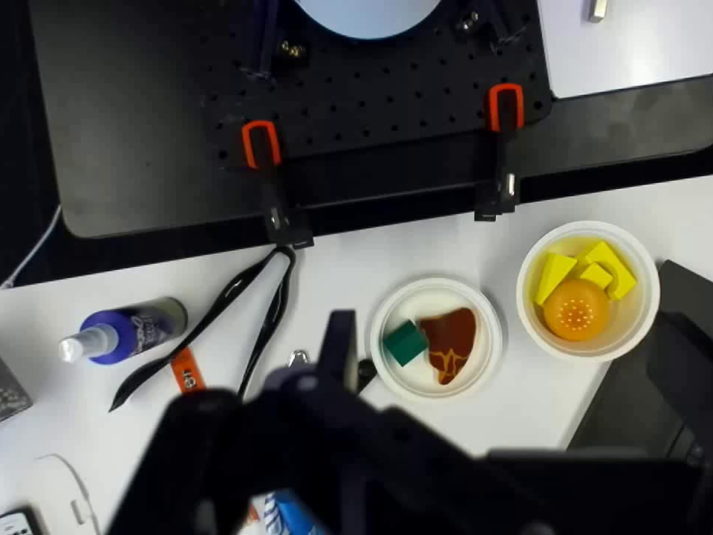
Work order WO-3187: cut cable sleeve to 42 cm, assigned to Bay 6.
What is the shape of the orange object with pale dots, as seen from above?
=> The orange object appears round.
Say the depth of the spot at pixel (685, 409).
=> 13.4 centimeters
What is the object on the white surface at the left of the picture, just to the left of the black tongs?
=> It is a small bottle with a blue and dark body and a whitish top.
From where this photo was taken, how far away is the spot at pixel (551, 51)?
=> 55.3 centimeters
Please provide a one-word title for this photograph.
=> Workbench
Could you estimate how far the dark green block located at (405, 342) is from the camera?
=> 61.3 centimeters
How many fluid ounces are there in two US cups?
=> There are 16 US fluid ounces in two US cups.
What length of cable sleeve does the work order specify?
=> 42 cm
